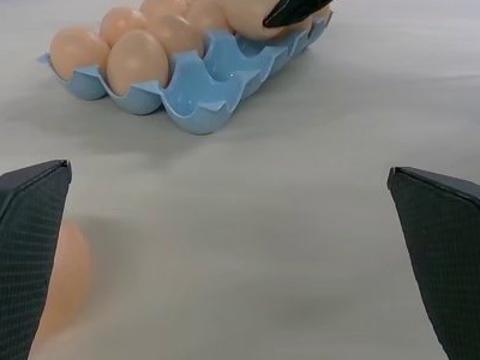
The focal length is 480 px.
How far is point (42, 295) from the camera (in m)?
0.087
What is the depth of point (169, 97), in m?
0.282
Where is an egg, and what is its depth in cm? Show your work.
Position in the image: (138, 60)
Edge pixels: (108, 67), (166, 54)
Apparent size = sqrt((166 - 108)^2 + (67 - 54)^2) = 59 px
Physical size ≈ 3.6 cm
Depth = focal length * physical size / apparent size = 480 * 3.6 / 59 = 29.3 cm
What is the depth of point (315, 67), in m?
0.374
